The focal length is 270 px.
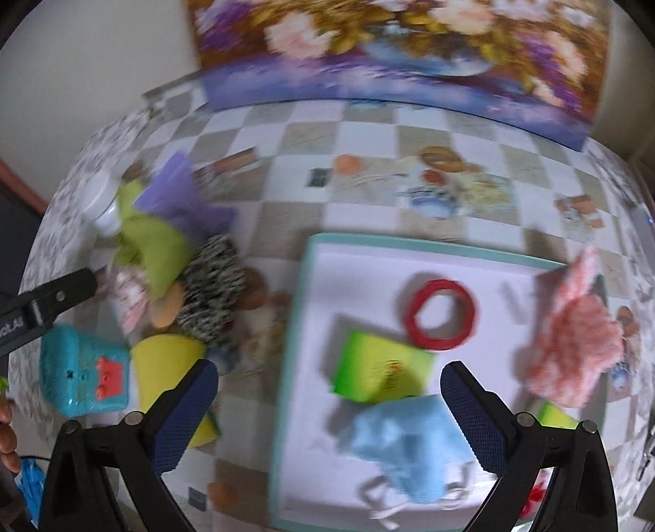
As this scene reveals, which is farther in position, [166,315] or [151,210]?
[166,315]

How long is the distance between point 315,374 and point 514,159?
323 millimetres

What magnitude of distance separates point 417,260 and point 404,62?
252 millimetres

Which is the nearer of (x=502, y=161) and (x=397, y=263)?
(x=397, y=263)

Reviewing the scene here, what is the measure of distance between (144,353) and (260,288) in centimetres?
12.1

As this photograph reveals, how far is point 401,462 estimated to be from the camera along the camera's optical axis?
0.128 metres

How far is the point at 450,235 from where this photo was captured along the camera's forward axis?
223 mm

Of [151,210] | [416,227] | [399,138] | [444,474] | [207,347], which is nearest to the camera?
[444,474]

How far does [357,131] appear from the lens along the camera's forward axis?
281mm

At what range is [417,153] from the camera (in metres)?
0.261

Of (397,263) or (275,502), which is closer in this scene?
(275,502)

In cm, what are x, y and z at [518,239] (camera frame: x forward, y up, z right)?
(21.4, 2.9, 18.6)

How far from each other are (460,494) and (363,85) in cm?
44.8

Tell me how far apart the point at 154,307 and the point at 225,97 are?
1.007 feet

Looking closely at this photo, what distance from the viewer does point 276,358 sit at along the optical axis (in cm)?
20.1

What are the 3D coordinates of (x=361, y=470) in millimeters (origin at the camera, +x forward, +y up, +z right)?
(158, -153, 26)

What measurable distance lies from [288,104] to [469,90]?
0.799 ft

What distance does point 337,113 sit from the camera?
0.299 m

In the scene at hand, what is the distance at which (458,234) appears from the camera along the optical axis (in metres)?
0.222

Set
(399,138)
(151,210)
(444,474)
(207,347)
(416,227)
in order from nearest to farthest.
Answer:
(444,474)
(151,210)
(207,347)
(416,227)
(399,138)

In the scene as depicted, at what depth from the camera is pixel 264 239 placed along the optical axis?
0.791ft

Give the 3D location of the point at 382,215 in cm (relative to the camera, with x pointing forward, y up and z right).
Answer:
(23.7, 4.6, 4.9)

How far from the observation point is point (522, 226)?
21.8 centimetres
